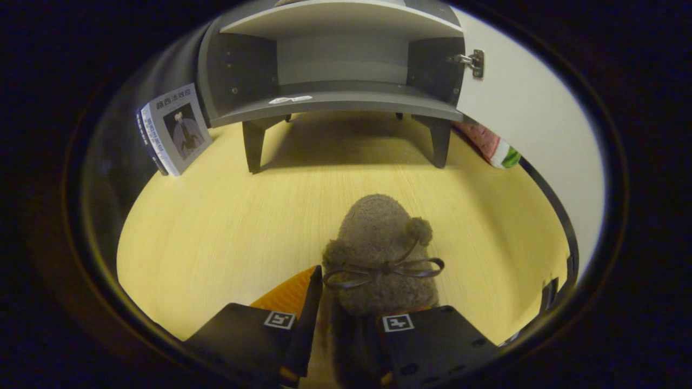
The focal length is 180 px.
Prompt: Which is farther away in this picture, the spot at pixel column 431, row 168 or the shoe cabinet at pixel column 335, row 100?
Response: I think the spot at pixel column 431, row 168.

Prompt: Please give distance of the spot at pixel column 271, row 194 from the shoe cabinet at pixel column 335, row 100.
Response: 16.0 centimeters or so.

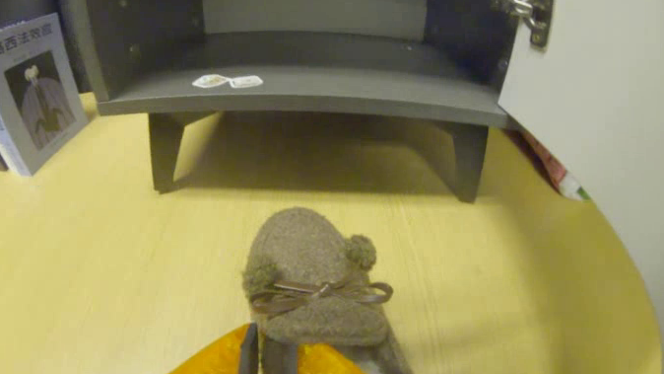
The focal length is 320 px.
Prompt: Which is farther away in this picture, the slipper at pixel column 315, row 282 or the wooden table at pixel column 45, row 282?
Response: I think the wooden table.

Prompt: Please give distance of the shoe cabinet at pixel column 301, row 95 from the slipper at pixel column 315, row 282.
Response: 14.2 centimeters or so.

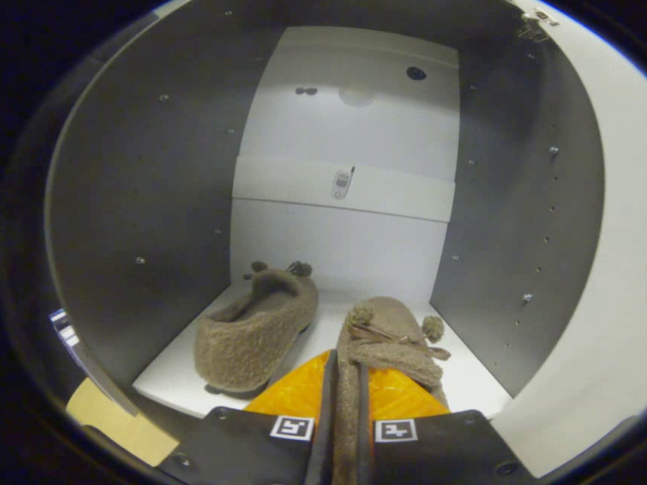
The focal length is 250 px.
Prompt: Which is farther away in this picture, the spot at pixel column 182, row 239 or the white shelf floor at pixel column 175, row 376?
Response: I think the spot at pixel column 182, row 239.

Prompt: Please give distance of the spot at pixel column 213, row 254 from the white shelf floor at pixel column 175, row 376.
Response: 20.3 centimeters or so.

